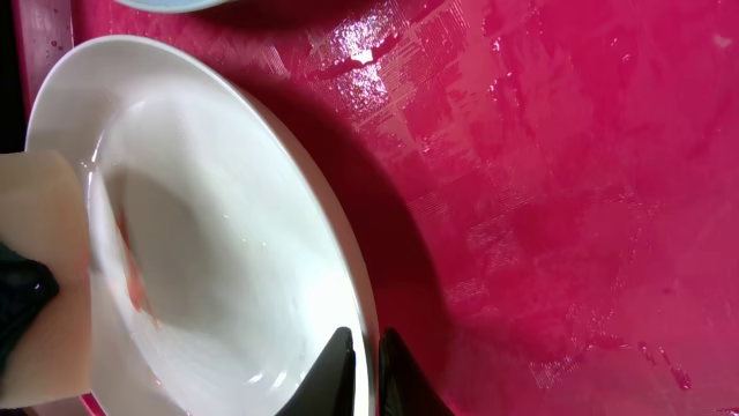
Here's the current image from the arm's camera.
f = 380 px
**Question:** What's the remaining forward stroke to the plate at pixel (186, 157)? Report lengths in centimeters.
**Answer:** 5.7 cm along the approach axis.

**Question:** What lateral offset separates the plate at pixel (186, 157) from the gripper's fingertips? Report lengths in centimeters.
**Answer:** 6.5 cm to the left, more or less.

